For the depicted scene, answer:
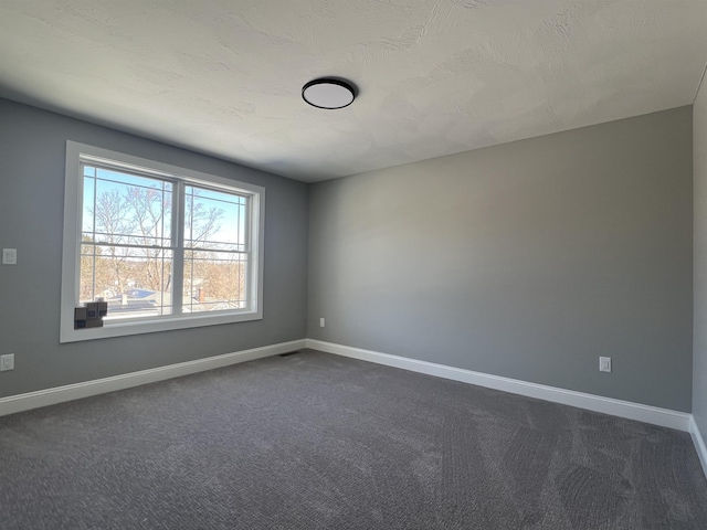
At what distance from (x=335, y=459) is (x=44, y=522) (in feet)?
4.77

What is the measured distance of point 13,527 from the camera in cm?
158

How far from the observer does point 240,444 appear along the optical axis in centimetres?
238

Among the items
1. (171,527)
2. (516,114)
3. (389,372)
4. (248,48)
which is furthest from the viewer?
(389,372)

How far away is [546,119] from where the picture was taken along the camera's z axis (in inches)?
119

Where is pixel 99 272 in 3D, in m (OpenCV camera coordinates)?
(-2.48, 0.07, 3.37)

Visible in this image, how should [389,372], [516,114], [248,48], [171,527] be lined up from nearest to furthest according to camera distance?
[171,527], [248,48], [516,114], [389,372]

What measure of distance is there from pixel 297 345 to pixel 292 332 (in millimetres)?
212

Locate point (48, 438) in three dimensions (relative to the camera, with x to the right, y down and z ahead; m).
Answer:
(-2.13, 1.21, 2.40)

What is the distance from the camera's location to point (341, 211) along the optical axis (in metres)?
5.01

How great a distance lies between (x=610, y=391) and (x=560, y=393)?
38 centimetres

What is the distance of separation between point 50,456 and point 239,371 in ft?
6.44

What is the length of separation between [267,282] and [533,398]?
136 inches

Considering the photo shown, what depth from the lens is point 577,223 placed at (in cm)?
319

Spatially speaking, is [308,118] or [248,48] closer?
[248,48]

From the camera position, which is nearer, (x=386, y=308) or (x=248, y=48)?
(x=248, y=48)

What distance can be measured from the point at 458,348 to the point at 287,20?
11.1ft

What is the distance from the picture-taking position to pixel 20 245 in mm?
2861

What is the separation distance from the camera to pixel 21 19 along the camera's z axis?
74.0 inches

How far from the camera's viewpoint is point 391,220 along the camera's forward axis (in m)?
4.50

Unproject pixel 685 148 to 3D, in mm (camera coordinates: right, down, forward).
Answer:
(2634, -925, 2732)

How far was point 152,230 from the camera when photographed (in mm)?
3748

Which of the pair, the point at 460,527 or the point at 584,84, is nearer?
the point at 460,527
